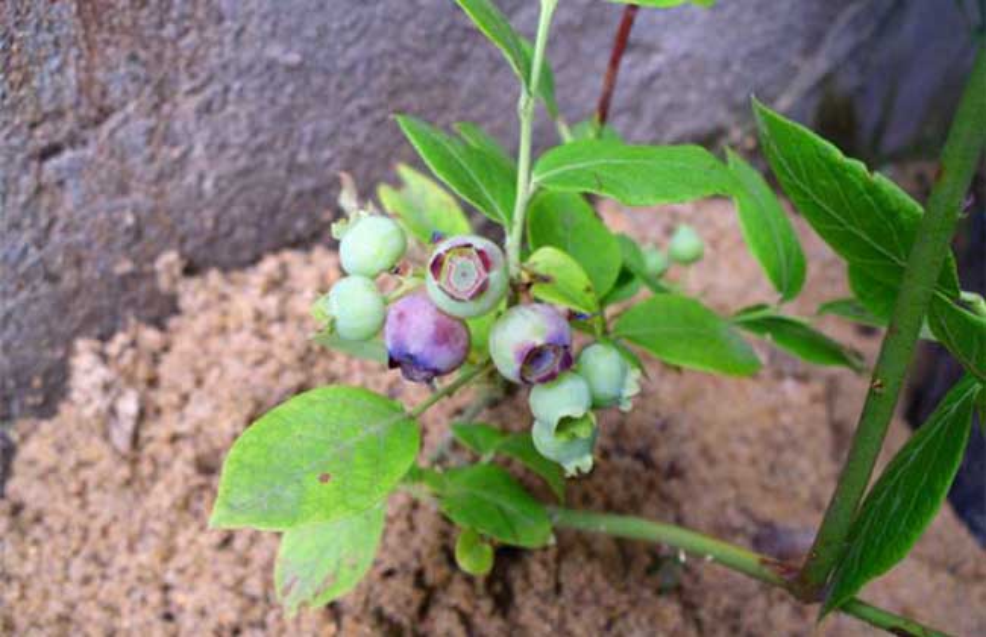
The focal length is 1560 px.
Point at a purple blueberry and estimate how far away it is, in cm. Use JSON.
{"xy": [423, 338], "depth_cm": 25.6}
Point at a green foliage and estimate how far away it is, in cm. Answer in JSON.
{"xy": [904, 495], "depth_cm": 27.6}
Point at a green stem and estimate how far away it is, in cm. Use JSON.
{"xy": [903, 326], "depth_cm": 26.0}
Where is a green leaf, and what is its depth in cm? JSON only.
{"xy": [316, 460], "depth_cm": 26.4}
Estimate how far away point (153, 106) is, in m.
0.367
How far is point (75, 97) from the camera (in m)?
0.351
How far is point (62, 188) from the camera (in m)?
0.361
